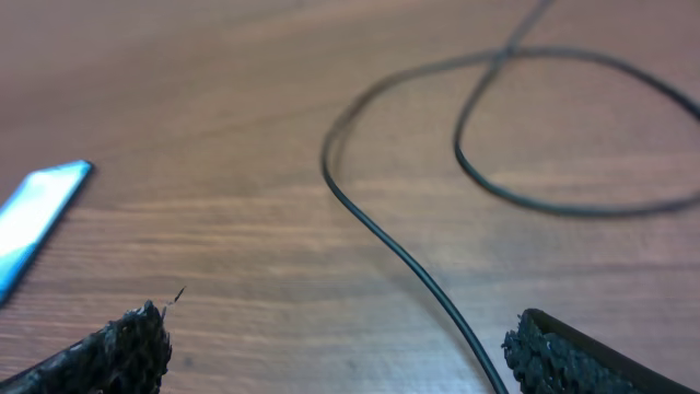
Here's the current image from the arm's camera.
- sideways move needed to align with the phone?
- left by 0.293 meters
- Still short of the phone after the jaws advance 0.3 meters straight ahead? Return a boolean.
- false
